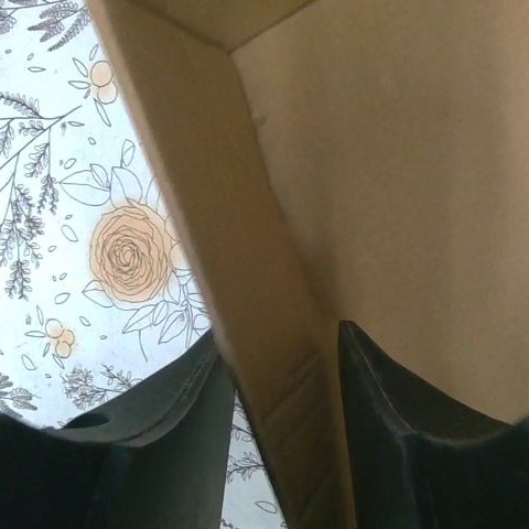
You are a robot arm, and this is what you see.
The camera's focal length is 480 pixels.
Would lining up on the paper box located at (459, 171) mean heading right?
yes
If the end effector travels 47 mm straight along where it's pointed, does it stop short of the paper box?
no
